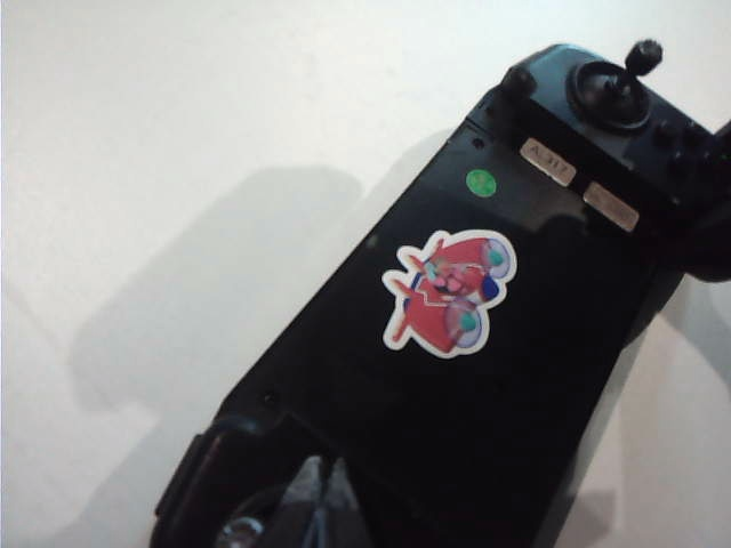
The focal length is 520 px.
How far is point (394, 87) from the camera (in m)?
0.199
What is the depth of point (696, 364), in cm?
19.5
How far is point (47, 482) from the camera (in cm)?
12.6
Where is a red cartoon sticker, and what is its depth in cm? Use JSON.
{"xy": [448, 292], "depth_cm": 14.1}
